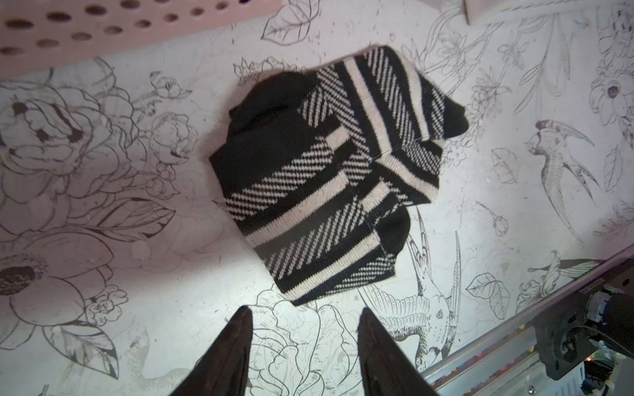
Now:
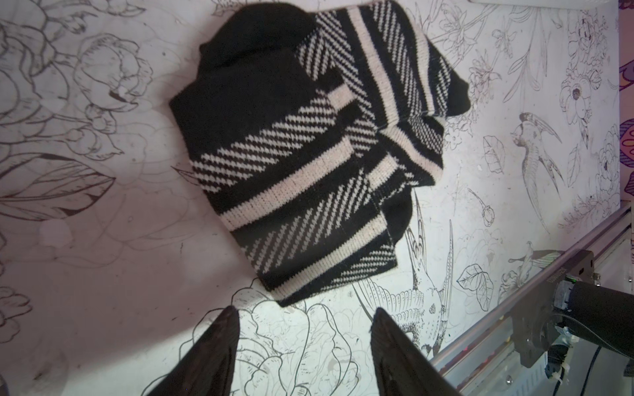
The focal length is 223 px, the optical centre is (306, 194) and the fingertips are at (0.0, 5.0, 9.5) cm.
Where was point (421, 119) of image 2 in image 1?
[417, 144]
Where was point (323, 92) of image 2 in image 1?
[322, 137]
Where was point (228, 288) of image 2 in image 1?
[254, 290]
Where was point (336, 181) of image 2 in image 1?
[334, 207]
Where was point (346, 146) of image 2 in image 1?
[342, 178]
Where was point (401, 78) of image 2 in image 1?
[393, 114]
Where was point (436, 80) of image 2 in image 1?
[430, 109]
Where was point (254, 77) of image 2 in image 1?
[267, 136]
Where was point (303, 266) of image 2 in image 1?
[309, 274]
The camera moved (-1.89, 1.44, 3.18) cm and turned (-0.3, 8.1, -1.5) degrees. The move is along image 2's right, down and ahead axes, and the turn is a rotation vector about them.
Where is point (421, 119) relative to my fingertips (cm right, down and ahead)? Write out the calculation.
Match in image 1: (417, 144)
Lens distortion: small
With the camera's turn undone = (417, 144) rotated by (0.3, -8.1, 1.5) degrees = (381, 148)
Parallax in x = 381 - 421 = -40 px
Pixels from centre = 381 - 306 = 75 px
Depth = (focal length * move right - pixels from centre * move ahead) / parallax = (223 * (-1.89) - 75 * 3.18) / (-40) = (-421.47 - 238.5) / (-40) = -659.97 / (-40) = 16.5 cm
Right of the camera ~ 8.6 cm
Down from the camera ~ -5.2 cm
From the fingertips = (right, down, depth) - fingertips = (8.6, -5.2, 16.5) - (0.0, 5.0, 9.5) = (8.6, -10.2, 7.0) cm
Would closing now pinch that exact spot? no
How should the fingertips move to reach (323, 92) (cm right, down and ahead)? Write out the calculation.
Match in image 1: (322, 137)
Lens distortion: small
With the camera's turn undone = (322, 137) rotated by (0.3, -8.1, 1.5) degrees = (292, 136)
Parallax in y = 136 - 92 = 44 px
Pixels from centre = 136 - 194 = -58 px
Depth = (focal length * move down - pixels from centre * move ahead) / parallax = (223 * 1.44 - (-58) * 3.18) / 44 = (321.12 - (-184.44)) / 44 = 505.56 / 44 = 11.5 cm
Right of the camera ~ 0.9 cm
Down from the camera ~ -4.9 cm
From the fingertips = (right, down, depth) - fingertips = (0.9, -4.9, 11.5) - (0.0, 5.0, 9.5) = (0.9, -9.9, 2.0) cm
Would closing now pinch that exact spot? no
